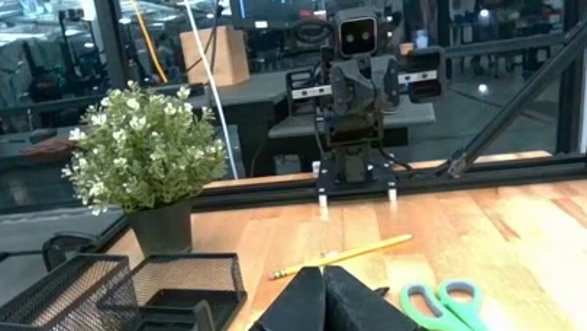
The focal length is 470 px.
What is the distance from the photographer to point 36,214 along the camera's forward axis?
351.6 cm

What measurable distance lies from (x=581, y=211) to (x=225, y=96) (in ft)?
2.568

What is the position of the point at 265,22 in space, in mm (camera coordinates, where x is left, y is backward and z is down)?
(63, -1072, -315)

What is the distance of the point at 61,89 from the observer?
3.410 m

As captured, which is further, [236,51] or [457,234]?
[236,51]

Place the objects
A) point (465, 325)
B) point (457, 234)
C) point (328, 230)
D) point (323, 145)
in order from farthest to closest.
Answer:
point (323, 145) > point (328, 230) > point (457, 234) > point (465, 325)

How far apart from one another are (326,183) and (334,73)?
0.804ft

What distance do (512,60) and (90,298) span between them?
10.901 feet

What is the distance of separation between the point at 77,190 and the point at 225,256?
19.7 cm

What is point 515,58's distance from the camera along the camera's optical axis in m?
3.162

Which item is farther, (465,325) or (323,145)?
(323,145)

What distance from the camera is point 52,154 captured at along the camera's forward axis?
2.083 meters

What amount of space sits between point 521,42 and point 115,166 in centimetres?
320.7

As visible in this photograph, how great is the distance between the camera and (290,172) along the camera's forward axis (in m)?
1.093

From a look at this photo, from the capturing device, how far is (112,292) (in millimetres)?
364

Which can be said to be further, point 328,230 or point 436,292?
point 328,230

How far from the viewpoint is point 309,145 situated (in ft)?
3.423

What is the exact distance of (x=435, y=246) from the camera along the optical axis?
1.800 feet

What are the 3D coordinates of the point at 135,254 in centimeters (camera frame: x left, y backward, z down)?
(21.8, -63.0, 12.3)

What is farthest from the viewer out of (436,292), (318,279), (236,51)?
(236,51)

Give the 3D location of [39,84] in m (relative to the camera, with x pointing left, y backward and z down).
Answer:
(1.851, -3.403, -0.583)

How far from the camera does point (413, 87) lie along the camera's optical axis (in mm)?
576

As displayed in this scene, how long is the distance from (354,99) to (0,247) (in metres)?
3.276
